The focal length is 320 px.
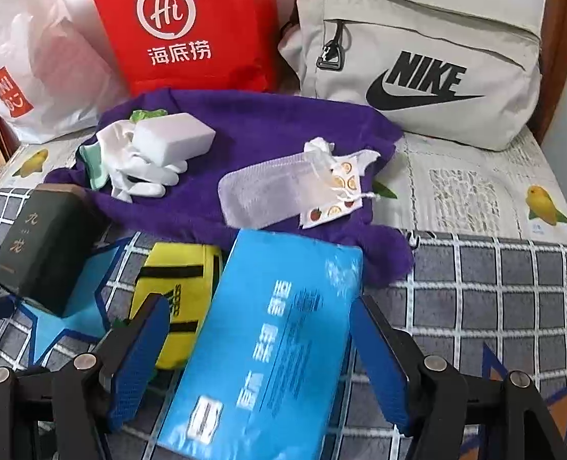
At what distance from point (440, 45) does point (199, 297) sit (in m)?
0.359

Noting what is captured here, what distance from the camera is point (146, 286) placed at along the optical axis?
23.7 cm

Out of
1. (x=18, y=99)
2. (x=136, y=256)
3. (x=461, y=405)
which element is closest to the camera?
(x=461, y=405)

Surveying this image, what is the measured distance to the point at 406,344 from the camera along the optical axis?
0.086 m

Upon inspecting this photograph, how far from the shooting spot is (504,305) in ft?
0.710

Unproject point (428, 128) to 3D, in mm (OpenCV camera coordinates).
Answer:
(179, -121, 342)

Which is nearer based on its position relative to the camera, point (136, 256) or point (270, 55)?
point (136, 256)

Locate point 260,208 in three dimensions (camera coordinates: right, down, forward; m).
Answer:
(-0.021, -0.020, 0.293)

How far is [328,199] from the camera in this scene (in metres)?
0.277

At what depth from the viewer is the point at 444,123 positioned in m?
0.328

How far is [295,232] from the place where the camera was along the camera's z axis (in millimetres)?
276

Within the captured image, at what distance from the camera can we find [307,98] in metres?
0.356

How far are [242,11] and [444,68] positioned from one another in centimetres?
24.2

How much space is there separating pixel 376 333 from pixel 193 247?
190 millimetres

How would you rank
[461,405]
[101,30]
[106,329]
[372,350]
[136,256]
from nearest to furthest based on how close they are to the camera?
[461,405], [372,350], [106,329], [136,256], [101,30]

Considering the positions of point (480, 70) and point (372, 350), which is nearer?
point (372, 350)

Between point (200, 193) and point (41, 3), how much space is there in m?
0.371

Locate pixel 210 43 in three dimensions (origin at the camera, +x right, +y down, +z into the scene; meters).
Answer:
(-0.090, -0.236, 0.342)

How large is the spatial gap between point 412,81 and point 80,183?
0.403 meters

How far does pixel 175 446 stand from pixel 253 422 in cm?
4.8

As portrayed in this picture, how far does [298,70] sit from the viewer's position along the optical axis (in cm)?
38.9

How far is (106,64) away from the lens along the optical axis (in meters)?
0.394

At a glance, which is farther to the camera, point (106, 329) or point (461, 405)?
point (106, 329)
